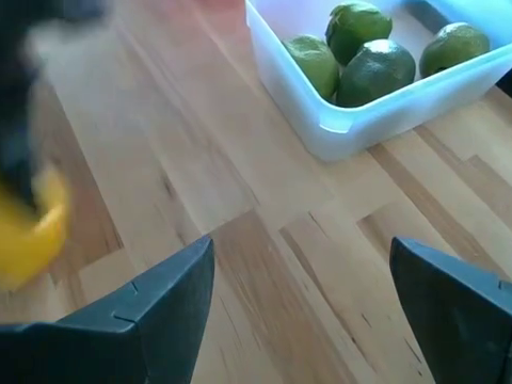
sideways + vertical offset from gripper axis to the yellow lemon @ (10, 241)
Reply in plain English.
To center the yellow lemon @ (10, 241) on the tool axis, the gripper moves 14.6 cm to the left and 2.9 cm down.
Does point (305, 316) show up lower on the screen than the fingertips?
Yes.
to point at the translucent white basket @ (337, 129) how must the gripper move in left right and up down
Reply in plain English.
2.5 cm to the right and 1.9 cm up to line up with the translucent white basket @ (337, 129).
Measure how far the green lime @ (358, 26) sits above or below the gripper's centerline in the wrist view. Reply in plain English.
Looks like 8.2 cm up.
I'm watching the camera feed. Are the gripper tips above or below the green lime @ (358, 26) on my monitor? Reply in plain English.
The gripper tips appear below the green lime @ (358, 26) in the picture.
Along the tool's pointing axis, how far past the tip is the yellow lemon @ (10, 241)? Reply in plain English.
Something like 5.9 cm.
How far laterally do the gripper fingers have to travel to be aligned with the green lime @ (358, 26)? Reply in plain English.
Around 5.2 cm to the right.
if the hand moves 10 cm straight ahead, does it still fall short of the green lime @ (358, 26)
yes
